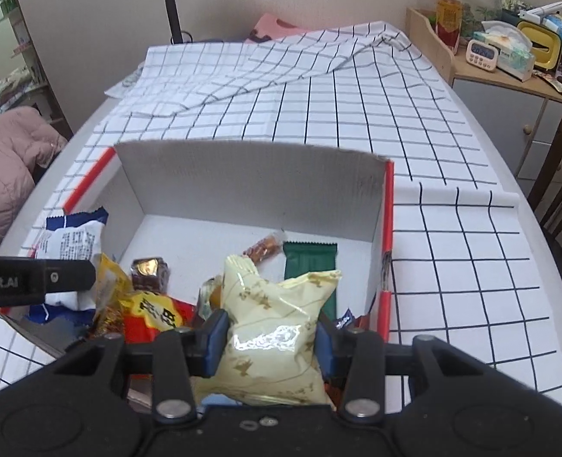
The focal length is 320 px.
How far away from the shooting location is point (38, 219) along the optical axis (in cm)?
40.3

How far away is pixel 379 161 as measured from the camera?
0.826 feet

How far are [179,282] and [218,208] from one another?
0.091 meters

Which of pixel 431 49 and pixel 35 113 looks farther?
pixel 35 113

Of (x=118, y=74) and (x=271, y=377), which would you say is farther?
(x=118, y=74)

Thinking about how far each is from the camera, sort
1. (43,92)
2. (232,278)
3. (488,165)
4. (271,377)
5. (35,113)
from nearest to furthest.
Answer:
(271,377), (232,278), (488,165), (35,113), (43,92)

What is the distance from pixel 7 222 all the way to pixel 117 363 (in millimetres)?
974

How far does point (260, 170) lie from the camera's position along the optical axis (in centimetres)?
29.4

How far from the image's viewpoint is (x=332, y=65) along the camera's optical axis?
0.614 m

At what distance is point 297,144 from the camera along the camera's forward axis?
265 mm

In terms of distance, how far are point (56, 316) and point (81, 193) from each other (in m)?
0.141

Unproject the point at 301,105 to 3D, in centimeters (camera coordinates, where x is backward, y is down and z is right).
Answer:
(-52.8, -21.4, 3.6)

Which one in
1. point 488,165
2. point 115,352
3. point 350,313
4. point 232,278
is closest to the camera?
point 115,352

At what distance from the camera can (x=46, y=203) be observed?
0.425 metres

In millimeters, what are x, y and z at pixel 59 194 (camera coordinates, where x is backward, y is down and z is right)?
(-434, -59, -362)

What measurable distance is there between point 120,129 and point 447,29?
0.765m

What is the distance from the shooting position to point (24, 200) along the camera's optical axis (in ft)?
2.370

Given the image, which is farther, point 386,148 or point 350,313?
point 386,148

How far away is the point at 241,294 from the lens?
5.49 inches

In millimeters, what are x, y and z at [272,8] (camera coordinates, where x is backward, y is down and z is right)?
(-777, -641, -18)

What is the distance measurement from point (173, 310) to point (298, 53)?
629mm

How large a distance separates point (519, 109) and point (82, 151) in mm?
973

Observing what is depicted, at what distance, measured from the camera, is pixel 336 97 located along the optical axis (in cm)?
54.0
